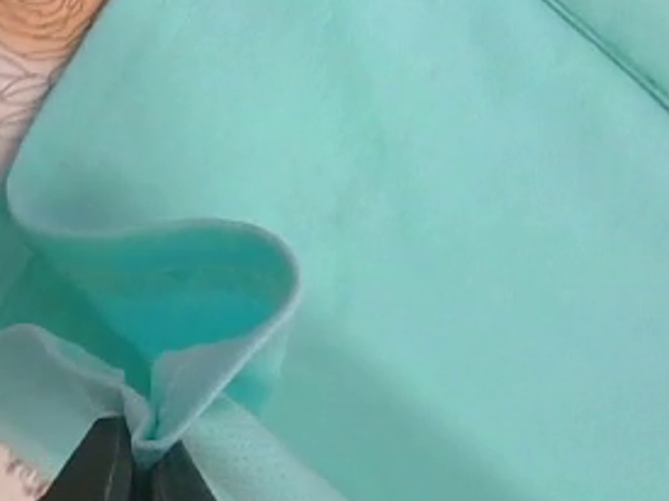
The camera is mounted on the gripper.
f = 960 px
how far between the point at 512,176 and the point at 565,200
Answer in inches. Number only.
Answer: 0.7
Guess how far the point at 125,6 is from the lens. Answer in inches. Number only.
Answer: 8.1
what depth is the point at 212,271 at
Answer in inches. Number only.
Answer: 6.8
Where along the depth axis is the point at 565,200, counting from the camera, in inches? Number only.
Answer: 10.1
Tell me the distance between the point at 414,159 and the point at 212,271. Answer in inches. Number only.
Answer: 3.2
